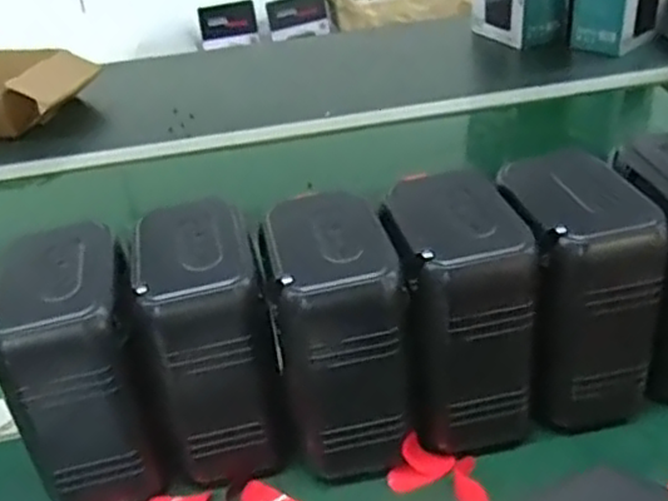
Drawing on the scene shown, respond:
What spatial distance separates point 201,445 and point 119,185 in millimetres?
752

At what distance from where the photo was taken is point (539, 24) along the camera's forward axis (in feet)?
3.774

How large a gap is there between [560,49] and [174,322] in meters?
0.958

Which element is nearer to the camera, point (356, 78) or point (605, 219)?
point (605, 219)

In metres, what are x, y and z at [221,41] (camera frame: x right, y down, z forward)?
(-0.398, -0.736, 2.522)

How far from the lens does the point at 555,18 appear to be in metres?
1.141

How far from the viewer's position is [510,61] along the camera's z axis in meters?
1.198

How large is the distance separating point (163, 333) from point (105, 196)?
0.786 metres

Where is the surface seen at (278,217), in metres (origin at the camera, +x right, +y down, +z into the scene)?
(-0.034, -0.021, 0.451)

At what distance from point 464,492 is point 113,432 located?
0.212 metres

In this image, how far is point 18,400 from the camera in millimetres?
396

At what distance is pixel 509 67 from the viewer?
3.952 ft

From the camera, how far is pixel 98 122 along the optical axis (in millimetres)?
1093

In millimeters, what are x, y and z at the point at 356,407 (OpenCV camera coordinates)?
(14, 95, 442)

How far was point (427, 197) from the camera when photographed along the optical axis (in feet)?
1.548

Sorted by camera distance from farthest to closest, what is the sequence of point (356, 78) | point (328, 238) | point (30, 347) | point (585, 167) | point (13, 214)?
point (356, 78) → point (13, 214) → point (585, 167) → point (328, 238) → point (30, 347)

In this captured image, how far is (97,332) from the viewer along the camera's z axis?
39.3cm

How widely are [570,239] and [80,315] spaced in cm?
27.5

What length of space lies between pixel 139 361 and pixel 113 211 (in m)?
0.772

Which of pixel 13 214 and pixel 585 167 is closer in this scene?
pixel 585 167

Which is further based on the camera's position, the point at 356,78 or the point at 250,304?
the point at 356,78

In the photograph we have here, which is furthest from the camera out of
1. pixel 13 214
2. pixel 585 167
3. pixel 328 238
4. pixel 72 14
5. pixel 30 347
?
pixel 72 14

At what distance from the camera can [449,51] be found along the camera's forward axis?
4.150 feet
